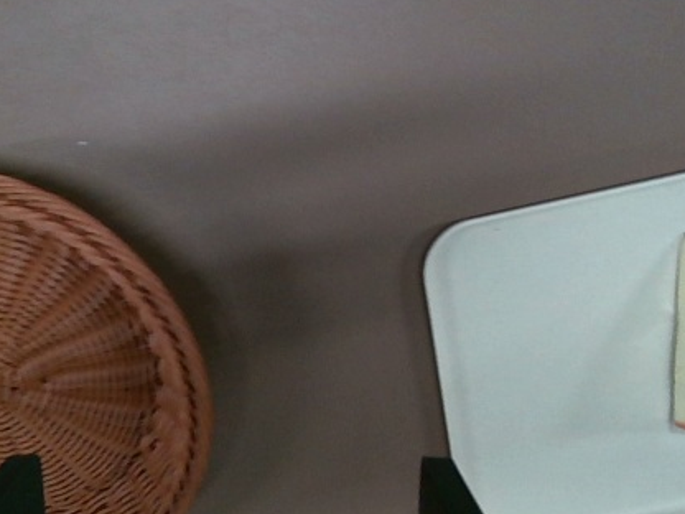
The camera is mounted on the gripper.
How far in the gripper's pointing direction does the tray at pixel (x=544, y=353) lie beyond the fingertips? Measure in centimetres. Tell me briefly.

25.9 centimetres forward.

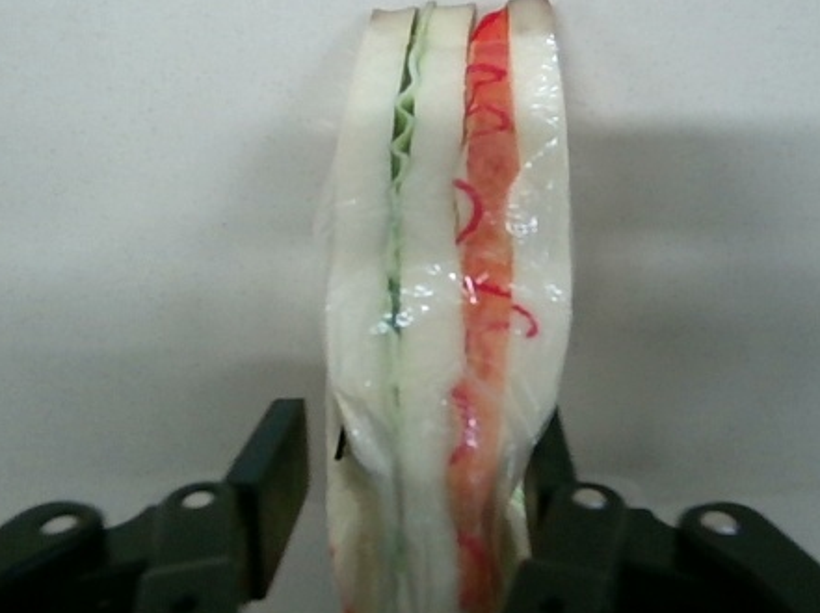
How far in the gripper's pointing direction does the tray at pixel (x=95, y=121) lie beyond the fingertips? Measure in centimetres. Tell me briefly.

4.5 centimetres forward.

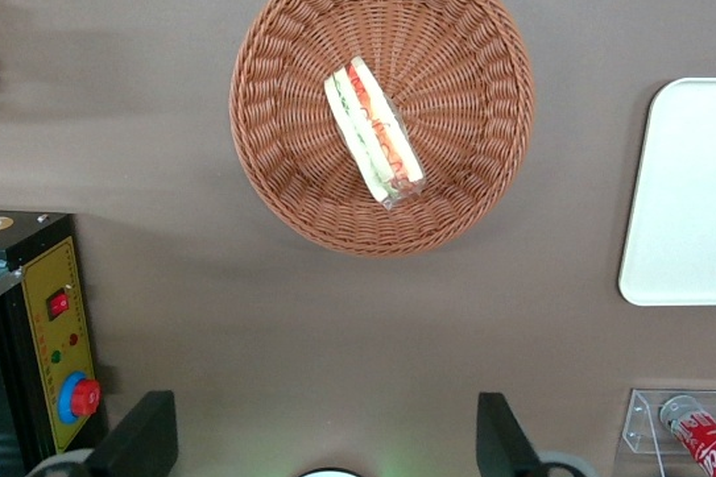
How far in the gripper's pointing direction does the sandwich at pixel (x=375, y=132) lie beyond the fingertips? Measure in centimetres. Tell me briefly.

31.7 centimetres forward.

